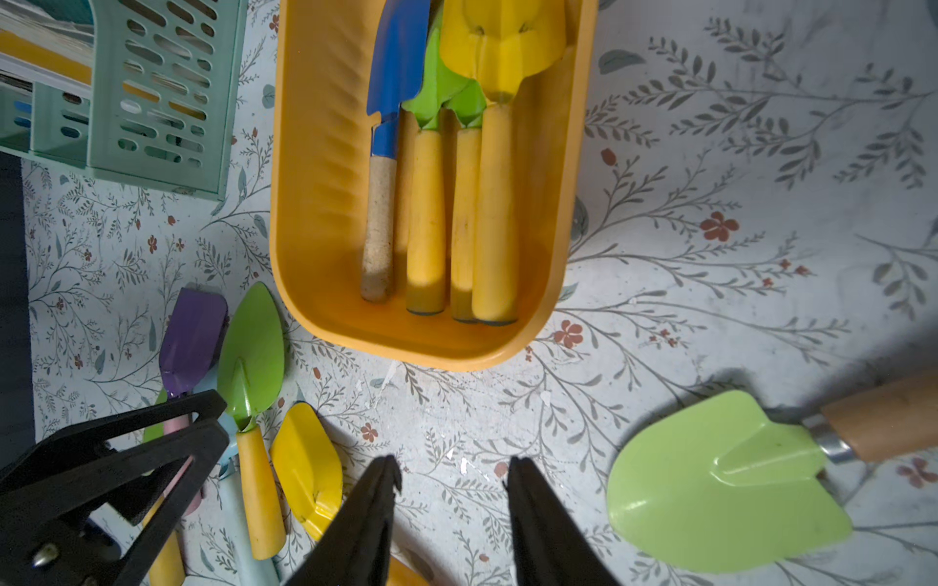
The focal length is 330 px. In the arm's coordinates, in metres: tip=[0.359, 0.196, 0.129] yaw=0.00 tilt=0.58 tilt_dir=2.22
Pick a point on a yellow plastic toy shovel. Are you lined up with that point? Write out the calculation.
Yellow plastic toy shovel: pixel (503, 39)
Going straight down, the gripper lands at: (527, 372)
Error right in the image ≈ -0.005 m
Error up in the image ≈ 0.163 m
Image right, in the arm's axes = (cos(yaw), sin(yaw)) = (cos(0.00), sin(0.00)) = (1.000, 0.000)
Image up, in the arm's axes = (-sin(yaw), cos(yaw)) = (0.000, 1.000)
Move = error right × image right + error up × image up = -0.005 × (1.000, 0.000) + 0.163 × (0.000, 1.000) = (-0.005, 0.163) m
Target = tip + move = (0.359, 0.196) + (-0.005, 0.163) = (0.354, 0.359) m
Length of the move = √((-0.005)² + 0.163²) = 0.163 m
Lined up (within 0.02 m)? 0.163 ≥ 0.02, so no
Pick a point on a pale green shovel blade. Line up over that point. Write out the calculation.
Pale green shovel blade: pixel (718, 499)
Going straight down, the gripper lands at: (527, 372)
Error right in the image ≈ 0.099 m
Error up in the image ≈ -0.051 m
Image right, in the arm's axes = (cos(yaw), sin(yaw)) = (cos(0.00), sin(0.00)) = (1.000, 0.000)
Image up, in the arm's axes = (-sin(yaw), cos(yaw)) = (0.000, 1.000)
Move = error right × image right + error up × image up = 0.099 × (1.000, 0.000) + (-0.051) × (0.000, 1.000) = (0.099, -0.051) m
Target = tip + move = (0.359, 0.196) + (0.099, -0.051) = (0.458, 0.145) m
Length of the move = √(0.099² + (-0.051)²) = 0.111 m
Already lined up (within 0.02 m)? 0.111 ≥ 0.02, so no
